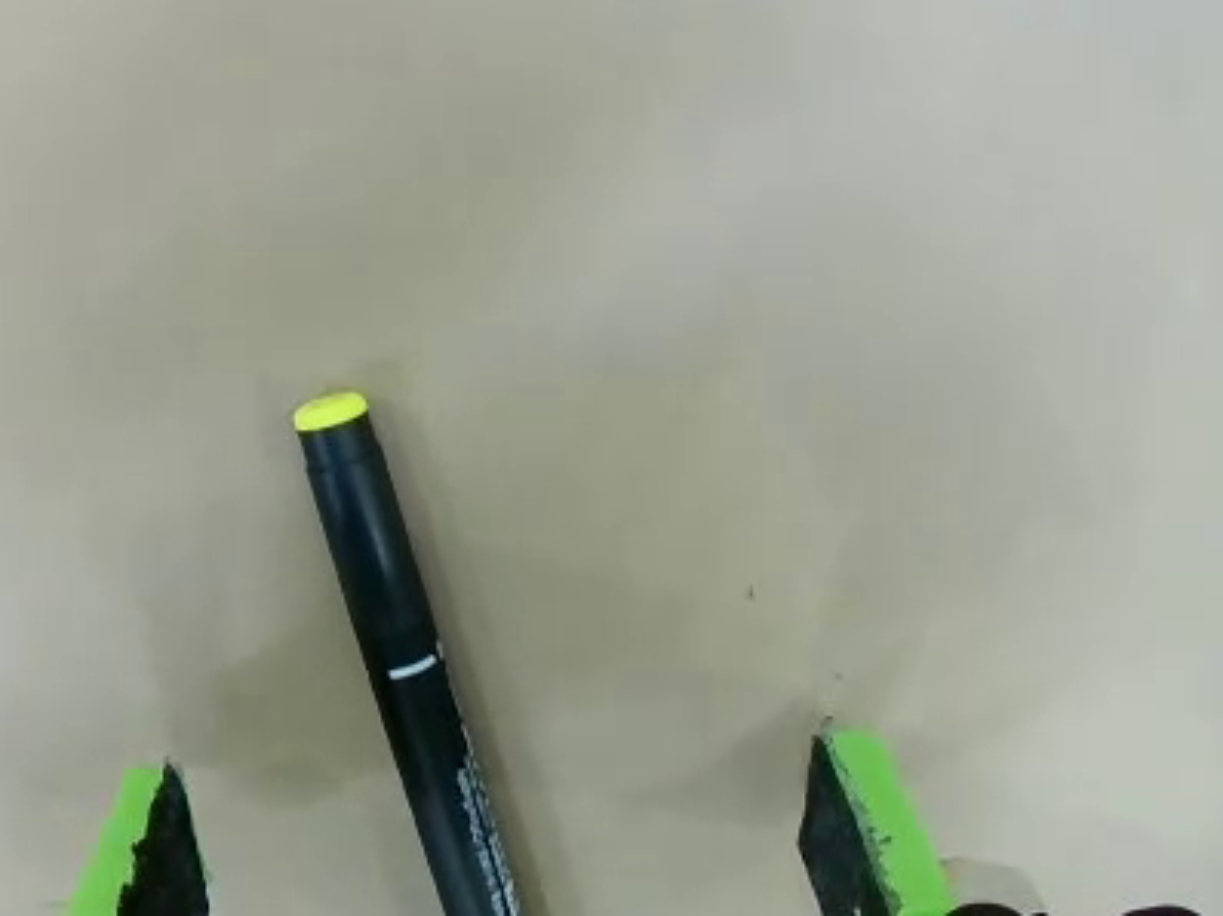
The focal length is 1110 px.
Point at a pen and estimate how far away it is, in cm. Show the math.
Location: (361, 517)
Edge pixels: (402, 779), (476, 757)
Span in pixels = sqrt((476 - 402)^2 + (779 - 757)^2) = 77 px
True span ≈ 1.0 cm
Depth = focal length * true span / span in pixels = 1110 * 1.0 / 77 = 14.4 cm
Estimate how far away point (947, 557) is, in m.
0.138
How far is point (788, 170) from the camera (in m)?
0.125
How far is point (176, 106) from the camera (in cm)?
12.8
